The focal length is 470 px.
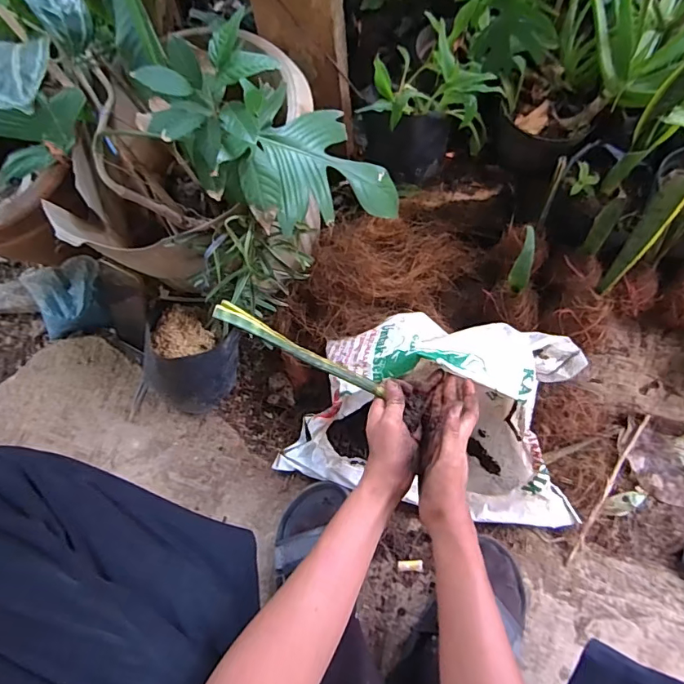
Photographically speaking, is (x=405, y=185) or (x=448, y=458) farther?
(x=405, y=185)

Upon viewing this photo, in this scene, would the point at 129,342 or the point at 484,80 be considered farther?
the point at 129,342

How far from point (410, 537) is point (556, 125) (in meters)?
0.625

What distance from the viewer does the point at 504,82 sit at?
2.293ft

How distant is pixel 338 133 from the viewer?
1.925ft

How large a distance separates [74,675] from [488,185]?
810mm

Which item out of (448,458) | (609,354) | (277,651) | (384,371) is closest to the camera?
(277,651)

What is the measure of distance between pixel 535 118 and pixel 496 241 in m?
0.184

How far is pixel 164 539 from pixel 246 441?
250 millimetres

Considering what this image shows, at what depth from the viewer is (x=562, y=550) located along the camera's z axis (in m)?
0.660

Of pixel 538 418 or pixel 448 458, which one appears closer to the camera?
pixel 448 458

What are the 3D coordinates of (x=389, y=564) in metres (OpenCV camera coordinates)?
(0.064, 0.297, 0.631)

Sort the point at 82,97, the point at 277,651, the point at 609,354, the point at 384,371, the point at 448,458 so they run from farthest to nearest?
1. the point at 609,354
2. the point at 82,97
3. the point at 384,371
4. the point at 448,458
5. the point at 277,651

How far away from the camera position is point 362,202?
1.890 feet

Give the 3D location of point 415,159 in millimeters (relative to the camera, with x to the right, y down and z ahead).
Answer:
(113, -279, 723)

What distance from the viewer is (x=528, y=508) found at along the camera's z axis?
63.4cm

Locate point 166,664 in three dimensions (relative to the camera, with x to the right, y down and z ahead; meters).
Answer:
(-0.149, 0.273, 0.399)

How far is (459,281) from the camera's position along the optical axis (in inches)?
30.44

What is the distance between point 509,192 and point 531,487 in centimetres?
47.5

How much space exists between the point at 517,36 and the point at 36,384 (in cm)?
90.4

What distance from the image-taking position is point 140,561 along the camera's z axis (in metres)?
0.438

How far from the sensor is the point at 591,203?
2.191 ft

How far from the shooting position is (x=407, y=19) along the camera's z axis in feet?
3.301
